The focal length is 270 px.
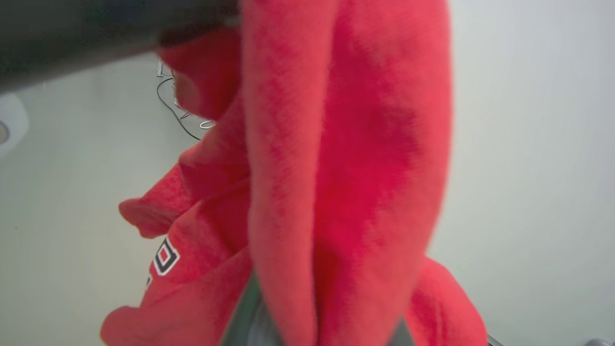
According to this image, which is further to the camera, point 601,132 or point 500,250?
point 500,250

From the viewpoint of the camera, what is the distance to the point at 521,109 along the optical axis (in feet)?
1.50

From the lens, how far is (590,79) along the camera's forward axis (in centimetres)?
38.3

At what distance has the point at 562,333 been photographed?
0.51 metres

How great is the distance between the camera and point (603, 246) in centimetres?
43.1

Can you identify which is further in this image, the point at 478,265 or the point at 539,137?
the point at 478,265

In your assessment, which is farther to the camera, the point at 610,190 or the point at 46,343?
the point at 46,343

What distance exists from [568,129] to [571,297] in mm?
340

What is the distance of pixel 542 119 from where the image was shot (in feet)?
1.45

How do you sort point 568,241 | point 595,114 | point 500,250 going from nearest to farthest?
point 595,114, point 568,241, point 500,250

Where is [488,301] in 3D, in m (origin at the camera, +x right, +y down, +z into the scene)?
(0.423, 0.302, 0.594)

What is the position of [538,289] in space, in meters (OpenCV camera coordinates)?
(0.485, 0.245, 0.520)

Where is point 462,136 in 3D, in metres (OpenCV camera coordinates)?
(0.324, -0.076, 0.534)

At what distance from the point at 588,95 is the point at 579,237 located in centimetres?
25.9

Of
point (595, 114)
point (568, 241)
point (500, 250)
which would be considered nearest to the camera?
point (595, 114)

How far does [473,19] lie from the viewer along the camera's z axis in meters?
0.46

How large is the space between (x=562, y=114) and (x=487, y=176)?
16.6cm

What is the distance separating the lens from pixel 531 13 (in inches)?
16.08

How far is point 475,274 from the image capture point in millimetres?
597

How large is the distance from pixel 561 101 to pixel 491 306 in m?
0.47

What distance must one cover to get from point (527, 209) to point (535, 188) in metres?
0.05

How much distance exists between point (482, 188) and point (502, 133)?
0.12 meters

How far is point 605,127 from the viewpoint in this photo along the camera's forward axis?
1.273ft
